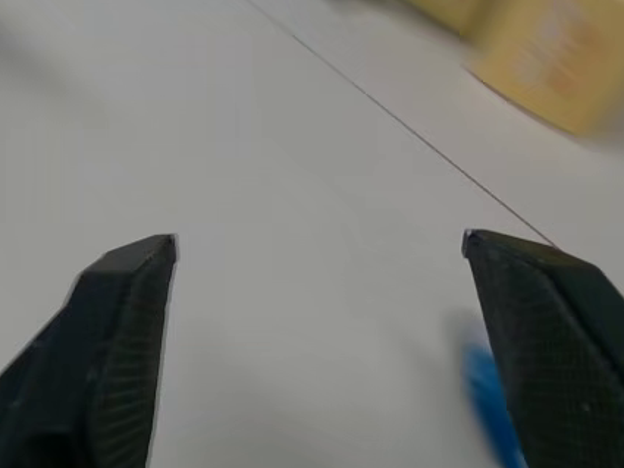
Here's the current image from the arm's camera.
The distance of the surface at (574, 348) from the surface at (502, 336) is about twenty millimetres.
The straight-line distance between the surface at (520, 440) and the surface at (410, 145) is one hundred ninety-seven millimetres.
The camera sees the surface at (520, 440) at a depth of eighty-five millimetres.
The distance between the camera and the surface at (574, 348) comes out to seventy-one millimetres.
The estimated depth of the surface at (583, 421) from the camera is seventy millimetres.
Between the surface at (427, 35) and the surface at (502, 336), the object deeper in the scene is the surface at (427, 35).
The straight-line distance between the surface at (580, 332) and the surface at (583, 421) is ten millimetres.
